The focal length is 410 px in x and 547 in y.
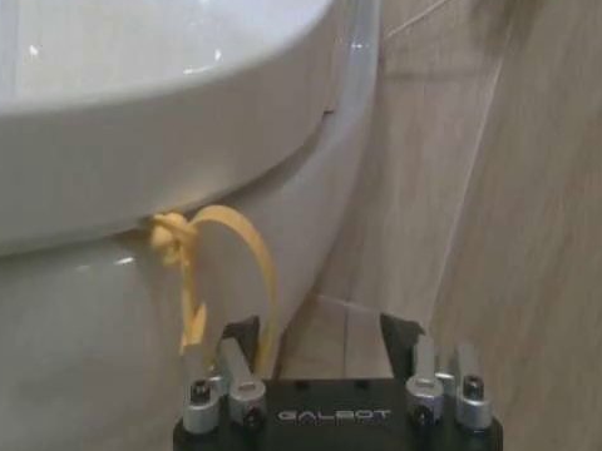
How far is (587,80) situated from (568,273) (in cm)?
17.2

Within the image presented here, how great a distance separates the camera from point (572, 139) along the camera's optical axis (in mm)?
459

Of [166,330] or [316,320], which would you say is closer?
[166,330]

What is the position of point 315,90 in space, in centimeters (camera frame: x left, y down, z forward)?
(-0.9, -6.8, 27.0)

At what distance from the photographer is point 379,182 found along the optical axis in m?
0.76

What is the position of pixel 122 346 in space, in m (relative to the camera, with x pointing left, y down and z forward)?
(0.084, 0.043, 0.191)

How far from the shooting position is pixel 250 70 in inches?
7.80

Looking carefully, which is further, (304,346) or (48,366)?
(304,346)

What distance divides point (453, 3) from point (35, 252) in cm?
67.8

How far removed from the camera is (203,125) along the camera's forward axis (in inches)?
7.25

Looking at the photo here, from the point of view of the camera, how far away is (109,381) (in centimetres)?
19.4

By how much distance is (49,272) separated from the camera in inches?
6.54

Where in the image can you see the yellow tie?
[173, 233]

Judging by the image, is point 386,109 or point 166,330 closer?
point 166,330

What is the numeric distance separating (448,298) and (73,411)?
652mm

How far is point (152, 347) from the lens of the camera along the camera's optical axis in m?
0.20

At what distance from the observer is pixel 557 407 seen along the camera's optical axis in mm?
395

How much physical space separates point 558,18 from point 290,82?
494mm
